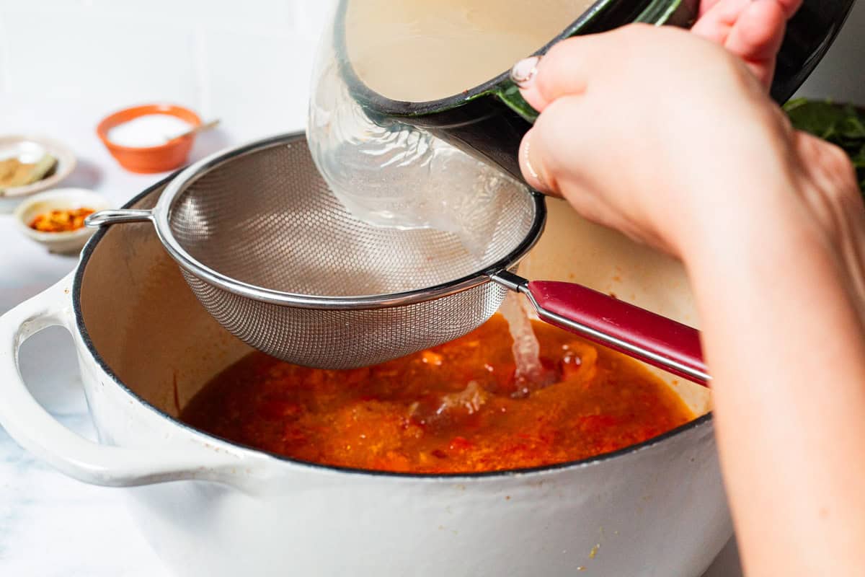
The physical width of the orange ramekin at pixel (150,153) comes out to 6 cm.
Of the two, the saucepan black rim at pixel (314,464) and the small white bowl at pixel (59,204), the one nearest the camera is the saucepan black rim.
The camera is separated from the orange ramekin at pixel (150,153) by 91 cm.
